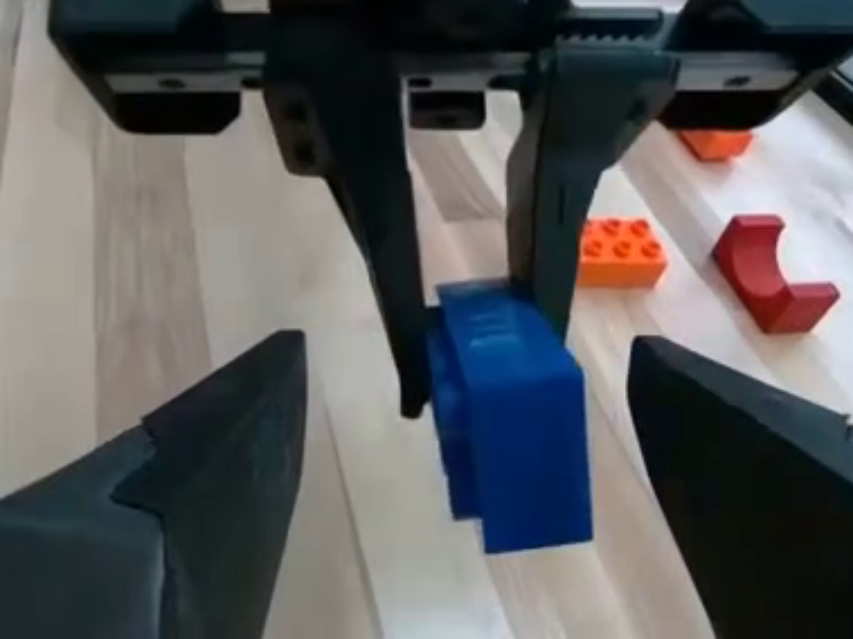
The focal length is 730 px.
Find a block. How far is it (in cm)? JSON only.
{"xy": [514, 419], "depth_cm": 12.2}
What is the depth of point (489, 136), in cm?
46.7
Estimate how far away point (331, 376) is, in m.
0.315
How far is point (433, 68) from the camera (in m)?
0.176
